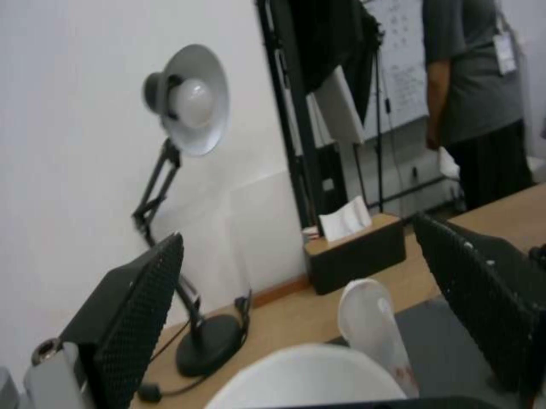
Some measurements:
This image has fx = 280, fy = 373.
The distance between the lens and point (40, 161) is 68.1 cm.
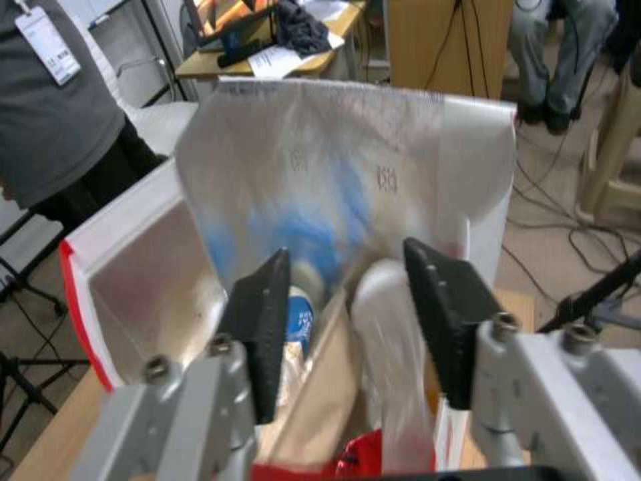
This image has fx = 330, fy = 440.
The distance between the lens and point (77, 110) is 80.7 cm.
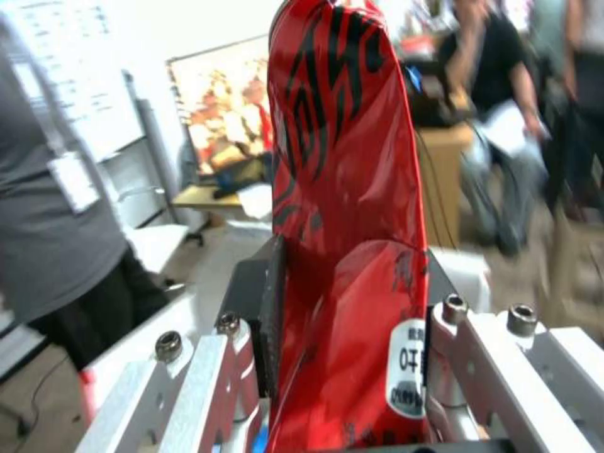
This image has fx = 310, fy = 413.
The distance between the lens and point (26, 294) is 76.0 cm.
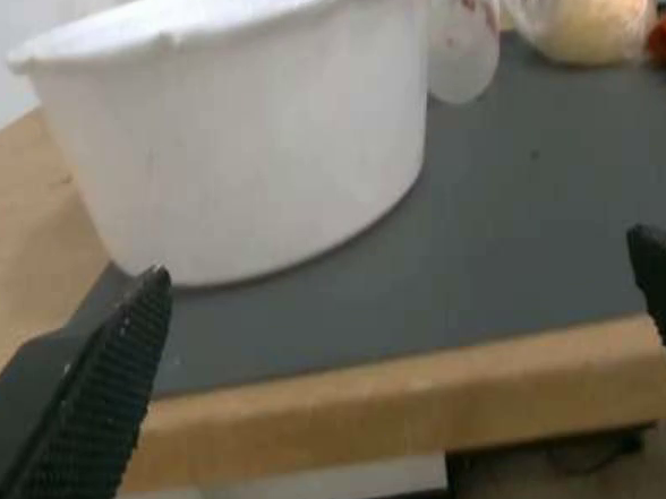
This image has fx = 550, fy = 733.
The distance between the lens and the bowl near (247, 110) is 22.0 cm.
